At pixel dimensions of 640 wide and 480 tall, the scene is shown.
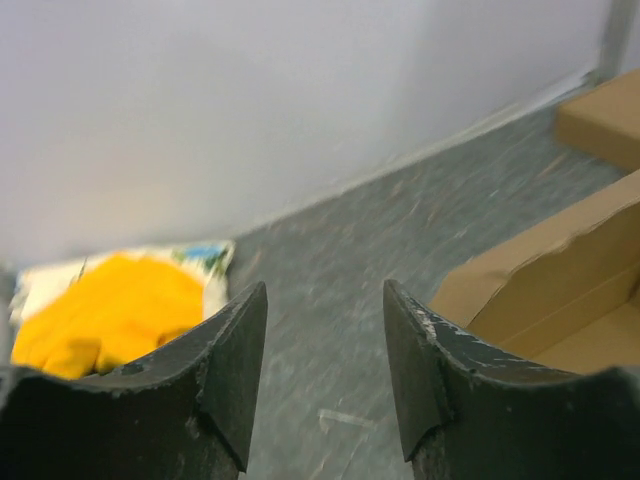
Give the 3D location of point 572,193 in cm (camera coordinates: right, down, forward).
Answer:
(37.3, -6.9, 58.5)

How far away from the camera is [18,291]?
2.028 ft

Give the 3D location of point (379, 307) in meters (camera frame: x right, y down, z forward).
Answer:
(0.072, 0.091, 0.525)

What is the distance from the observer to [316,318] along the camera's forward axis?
53.7cm

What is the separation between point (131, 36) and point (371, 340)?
1.623 feet

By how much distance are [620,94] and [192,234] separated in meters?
0.754

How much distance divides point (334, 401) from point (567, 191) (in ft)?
1.528

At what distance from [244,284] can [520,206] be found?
44.4 cm

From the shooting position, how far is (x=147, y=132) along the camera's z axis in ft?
1.870

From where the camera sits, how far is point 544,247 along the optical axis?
264 millimetres

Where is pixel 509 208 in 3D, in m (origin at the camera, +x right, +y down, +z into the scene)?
(0.281, -0.047, 0.595)

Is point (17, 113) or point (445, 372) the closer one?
point (445, 372)

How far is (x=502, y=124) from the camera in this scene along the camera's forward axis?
75.9 centimetres

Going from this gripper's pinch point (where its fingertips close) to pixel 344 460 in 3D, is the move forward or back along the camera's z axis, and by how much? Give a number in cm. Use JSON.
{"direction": "forward", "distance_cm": 25.0}

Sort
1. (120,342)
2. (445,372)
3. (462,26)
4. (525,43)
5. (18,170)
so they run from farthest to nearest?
(525,43) → (462,26) → (18,170) → (120,342) → (445,372)

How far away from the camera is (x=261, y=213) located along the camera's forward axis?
28.28 inches

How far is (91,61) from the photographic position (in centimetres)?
49.8

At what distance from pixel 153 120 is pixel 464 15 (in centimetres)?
51.8

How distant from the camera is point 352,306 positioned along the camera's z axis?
0.537m

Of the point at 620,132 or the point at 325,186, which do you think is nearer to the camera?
the point at 620,132

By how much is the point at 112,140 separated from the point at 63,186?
0.107 metres

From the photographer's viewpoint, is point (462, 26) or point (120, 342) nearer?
point (120, 342)

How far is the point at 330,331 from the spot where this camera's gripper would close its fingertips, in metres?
0.381

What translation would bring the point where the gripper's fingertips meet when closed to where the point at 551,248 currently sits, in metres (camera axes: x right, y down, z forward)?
(0.156, -0.013, 0.115)

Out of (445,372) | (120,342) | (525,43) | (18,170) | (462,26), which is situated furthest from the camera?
(525,43)

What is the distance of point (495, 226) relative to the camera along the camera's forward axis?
57.5 centimetres

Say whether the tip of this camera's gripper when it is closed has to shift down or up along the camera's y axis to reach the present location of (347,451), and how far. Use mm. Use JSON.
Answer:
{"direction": "down", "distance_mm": 203}
